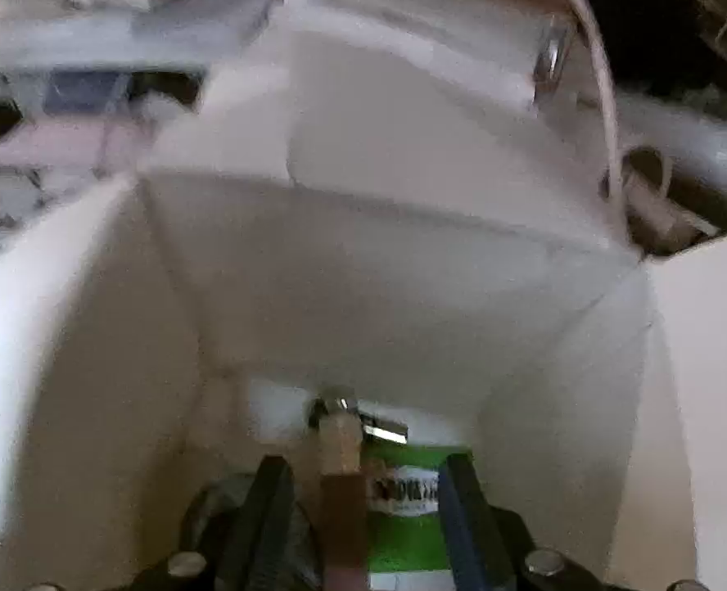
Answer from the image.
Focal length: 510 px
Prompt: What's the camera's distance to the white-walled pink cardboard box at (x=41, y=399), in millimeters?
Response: 95 millimeters

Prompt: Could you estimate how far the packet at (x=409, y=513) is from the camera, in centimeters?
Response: 21.9 centimeters

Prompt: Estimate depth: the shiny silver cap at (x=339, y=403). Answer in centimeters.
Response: 23.6 centimeters

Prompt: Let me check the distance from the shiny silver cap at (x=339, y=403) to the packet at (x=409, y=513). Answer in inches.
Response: 2.5 inches

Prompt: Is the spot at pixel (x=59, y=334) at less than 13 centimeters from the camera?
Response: yes

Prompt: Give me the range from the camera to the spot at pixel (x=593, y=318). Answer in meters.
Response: 0.150 meters

